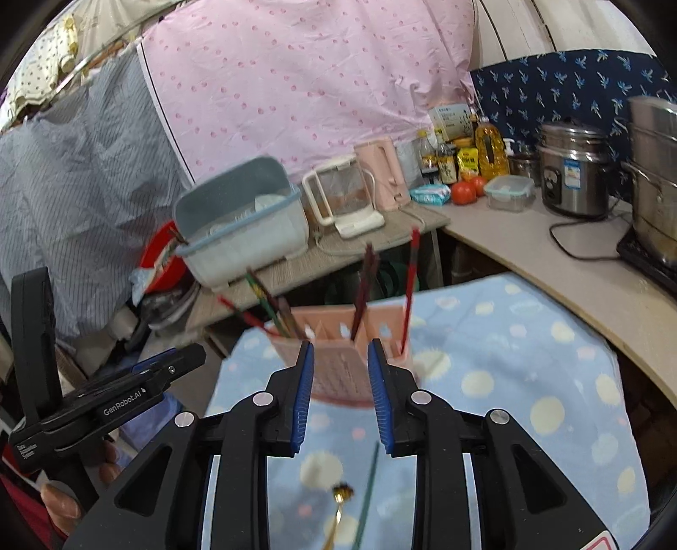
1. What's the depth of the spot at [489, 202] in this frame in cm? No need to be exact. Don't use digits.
Sixty-nine centimetres
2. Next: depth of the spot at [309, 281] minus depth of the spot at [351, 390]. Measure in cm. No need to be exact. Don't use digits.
Thirty-one centimetres
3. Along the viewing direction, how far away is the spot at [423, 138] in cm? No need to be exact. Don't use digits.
Ninety-five centimetres
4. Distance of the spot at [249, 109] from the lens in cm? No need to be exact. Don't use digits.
Seventy-two centimetres
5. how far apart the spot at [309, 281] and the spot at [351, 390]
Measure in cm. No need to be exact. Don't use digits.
Thirty-six centimetres
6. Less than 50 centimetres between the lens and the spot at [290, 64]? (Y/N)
N
